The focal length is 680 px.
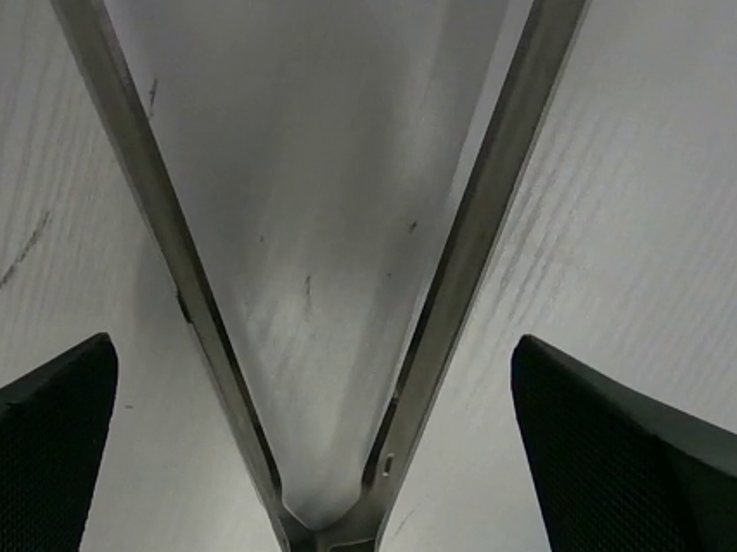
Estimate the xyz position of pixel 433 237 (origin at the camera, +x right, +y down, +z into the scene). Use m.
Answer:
(0.015, -0.009, 0.158)

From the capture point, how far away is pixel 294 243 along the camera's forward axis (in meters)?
0.154

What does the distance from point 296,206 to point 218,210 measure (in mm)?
17

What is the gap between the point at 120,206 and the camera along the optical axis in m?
0.145

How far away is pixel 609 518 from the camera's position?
0.107 metres

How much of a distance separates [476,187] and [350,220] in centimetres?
2.9

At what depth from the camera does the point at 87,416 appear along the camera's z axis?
12.9cm

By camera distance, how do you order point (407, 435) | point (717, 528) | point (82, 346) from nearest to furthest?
point (717, 528)
point (82, 346)
point (407, 435)

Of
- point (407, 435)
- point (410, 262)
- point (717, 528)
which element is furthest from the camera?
point (407, 435)

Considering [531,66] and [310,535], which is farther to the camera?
[310,535]

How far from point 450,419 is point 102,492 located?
0.312 feet

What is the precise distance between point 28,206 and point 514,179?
10.7cm

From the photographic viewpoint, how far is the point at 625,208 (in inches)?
6.32

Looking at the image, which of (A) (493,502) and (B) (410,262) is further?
(A) (493,502)

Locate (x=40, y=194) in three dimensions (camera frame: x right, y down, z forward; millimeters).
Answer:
(-71, -18, 142)

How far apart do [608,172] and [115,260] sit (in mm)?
113

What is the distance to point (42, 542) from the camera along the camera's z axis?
0.356 feet

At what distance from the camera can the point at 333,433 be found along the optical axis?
0.586 ft

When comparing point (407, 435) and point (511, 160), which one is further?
point (407, 435)

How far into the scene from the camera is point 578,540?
4.69 inches

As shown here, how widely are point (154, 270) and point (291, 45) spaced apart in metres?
0.058

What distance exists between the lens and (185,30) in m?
0.132

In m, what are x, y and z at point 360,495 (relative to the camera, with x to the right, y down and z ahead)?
(-0.002, 0.061, 0.189)
